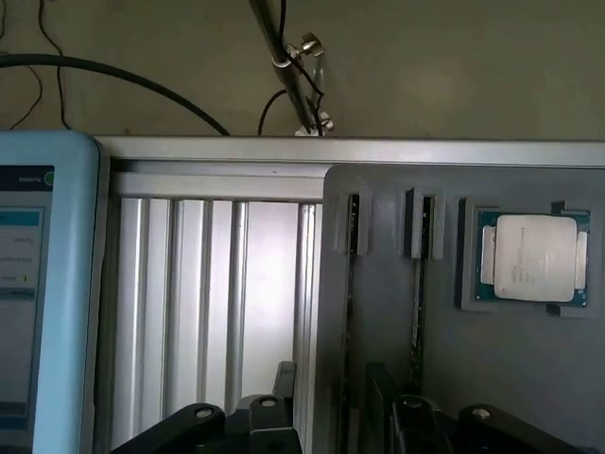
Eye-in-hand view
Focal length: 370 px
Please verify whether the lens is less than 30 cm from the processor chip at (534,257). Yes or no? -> Yes
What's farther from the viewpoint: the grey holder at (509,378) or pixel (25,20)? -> Pixel (25,20)
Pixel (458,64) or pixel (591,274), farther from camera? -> Pixel (458,64)
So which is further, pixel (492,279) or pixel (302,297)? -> Pixel (302,297)
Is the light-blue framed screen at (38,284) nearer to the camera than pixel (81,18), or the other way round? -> The light-blue framed screen at (38,284)
